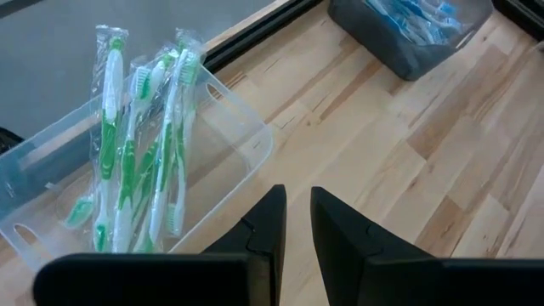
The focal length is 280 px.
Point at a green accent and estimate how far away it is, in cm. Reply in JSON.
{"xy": [108, 148], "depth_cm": 23.6}
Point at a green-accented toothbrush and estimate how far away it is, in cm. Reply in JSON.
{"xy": [112, 94], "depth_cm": 23.0}
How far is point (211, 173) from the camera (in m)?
0.307
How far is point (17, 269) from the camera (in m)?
0.240
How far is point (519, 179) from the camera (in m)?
0.382
